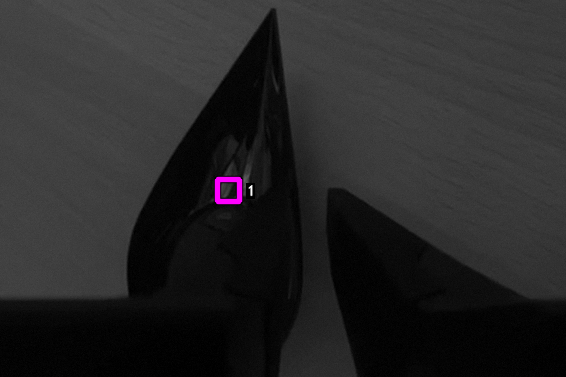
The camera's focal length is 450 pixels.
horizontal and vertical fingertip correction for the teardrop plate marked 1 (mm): 19 left, then 3 up
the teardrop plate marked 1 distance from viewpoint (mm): 110
